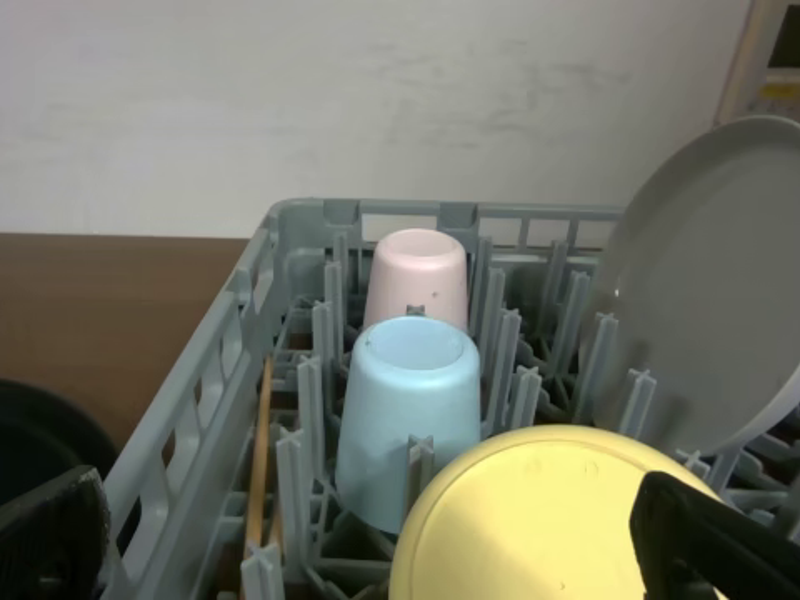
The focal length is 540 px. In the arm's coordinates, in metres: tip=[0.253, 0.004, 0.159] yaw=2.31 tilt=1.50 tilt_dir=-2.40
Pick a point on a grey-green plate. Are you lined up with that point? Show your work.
Grey-green plate: pixel (734, 275)
Where the gripper would land, going straight down: below the image
Offset right in the image ≈ 0.192 m
Offset up in the image ≈ 0.184 m
Image right, in the arm's axes = (cos(yaw), sin(yaw)) = (cos(2.31), sin(2.31)) = (-0.674, 0.739)
Image up, in the arm's axes = (-sin(yaw), cos(yaw)) = (-0.739, -0.674)
Move = offset right * image right + offset up * image up = 0.192 * (-0.674, 0.739) + 0.184 * (-0.739, -0.674) = (-0.265, 0.018) m
Target = tip + move = (0.253, 0.004) + (-0.265, 0.018) = (-0.012, 0.022) m
Length of the move = sqrt((-0.265)^2 + 0.018^2) = 0.266 m
Lined up (within 0.02 m)? 0.266 >= 0.02, so no
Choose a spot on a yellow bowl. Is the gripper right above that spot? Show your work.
Yellow bowl: pixel (550, 517)
Where the gripper would land, going straight down: below the image
Offset right in the image ≈ 0.064 m
Offset up in the image ≈ 0.058 m
Image right, in the arm's axes = (cos(yaw), sin(yaw)) = (cos(2.31), sin(2.31)) = (-0.674, 0.739)
Image up, in the arm's axes = (-sin(yaw), cos(yaw)) = (-0.739, -0.674)
Move = offset right * image right + offset up * image up = 0.064 * (-0.674, 0.739) + 0.058 * (-0.739, -0.674) = (-0.086, 0.008) m
Target = tip + move = (0.253, 0.004) + (-0.086, 0.008) = (0.167, 0.012) m
Length of the move = sqrt((-0.086)^2 + 0.008^2) = 0.086 m
Lined up (within 0.02 m)? 0.086 >= 0.02, so no
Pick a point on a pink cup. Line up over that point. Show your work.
Pink cup: pixel (417, 275)
Where the gripper would land, going straight down: below the image
Offset right in the image ≈ 0.033 m
Offset up in the image ≈ 0.231 m
Image right, in the arm's axes = (cos(yaw), sin(yaw)) = (cos(2.31), sin(2.31)) = (-0.674, 0.739)
Image up, in the arm's axes = (-sin(yaw), cos(yaw)) = (-0.739, -0.674)
Move = offset right * image right + offset up * image up = 0.033 * (-0.674, 0.739) + 0.231 * (-0.739, -0.674) = (-0.193, -0.131) m
Target = tip + move = (0.253, 0.004) + (-0.193, -0.131) = (0.060, -0.127) m
Length of the move = sqrt((-0.193)^2 + (-0.131)^2) = 0.233 m
Lined up before the move (within 0.02 m)? 0.233 >= 0.02, so no
